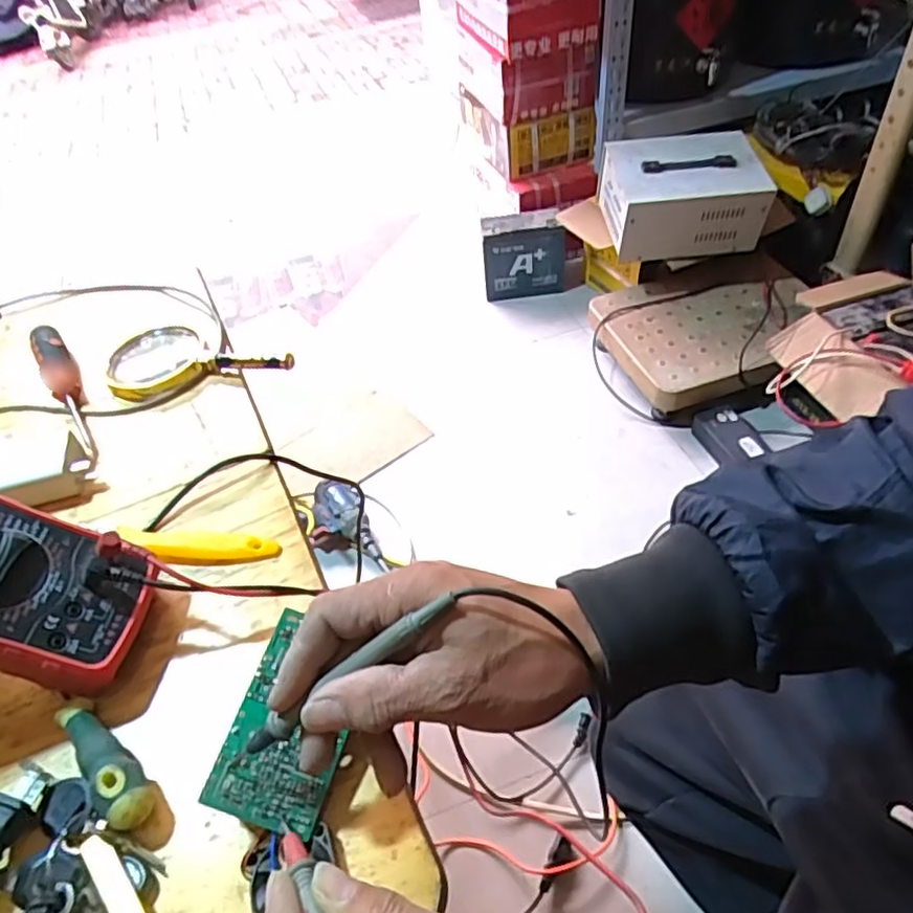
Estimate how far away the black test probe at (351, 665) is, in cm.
29.6
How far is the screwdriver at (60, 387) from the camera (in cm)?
56.6
